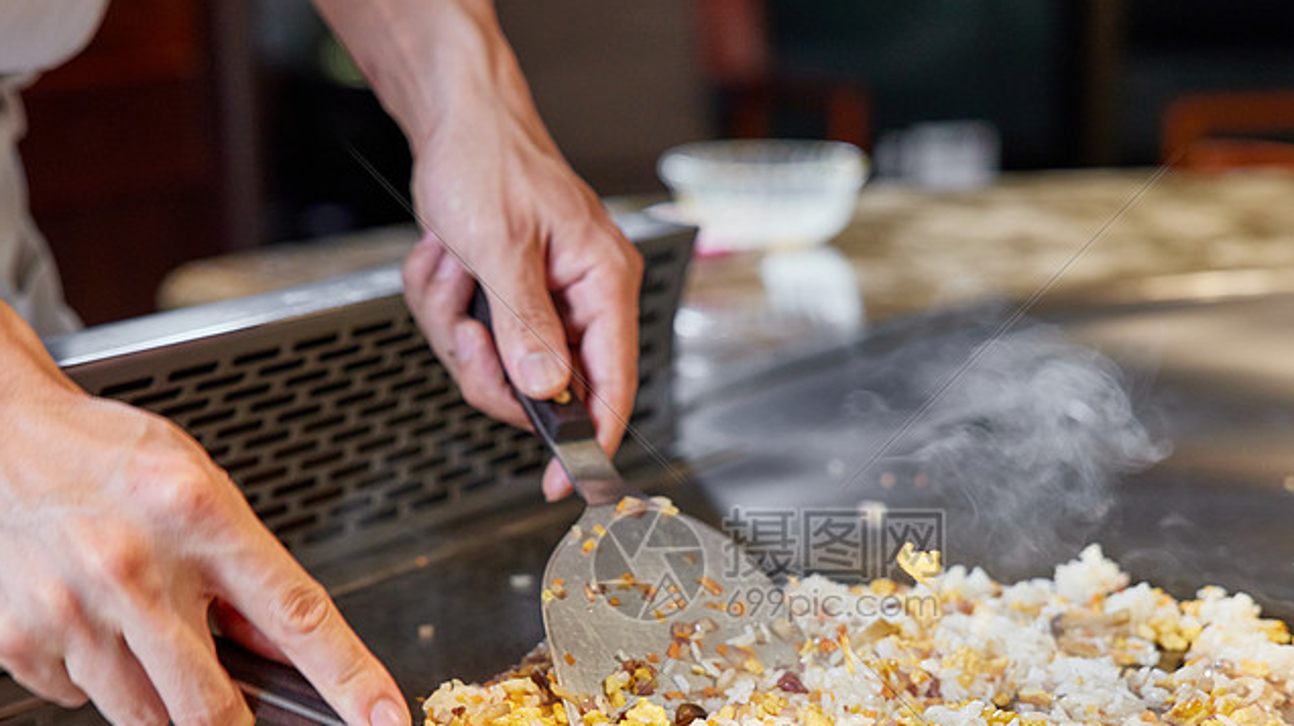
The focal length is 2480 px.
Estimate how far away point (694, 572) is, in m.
1.043
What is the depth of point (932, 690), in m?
1.012
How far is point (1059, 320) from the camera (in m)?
1.472
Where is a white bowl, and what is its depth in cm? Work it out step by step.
Position in the image: (766, 190)
Endpoints: (670, 190), (857, 192)
Apparent size = √((857 − 670)² + (192 − 190)²) = 187 px
Physical size ≈ 12.6 cm
Distance = focal length × physical size ÷ apparent size = 2480 × 12.6 ÷ 187 = 167.1 cm
